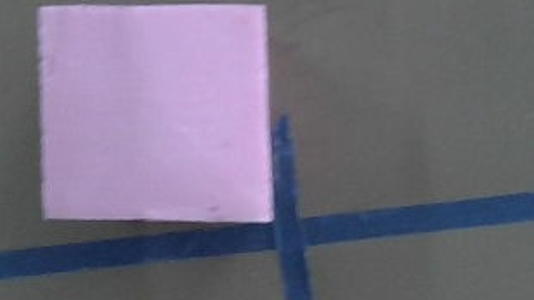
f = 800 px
Q1. narrower than 13 centimeters, the pink block at [156, 91]?
A1. Yes

Q2. How far does the pink block at [156, 91] lie from the point of view of this shot, in centimetres?
A2. 21.9 centimeters from the camera.

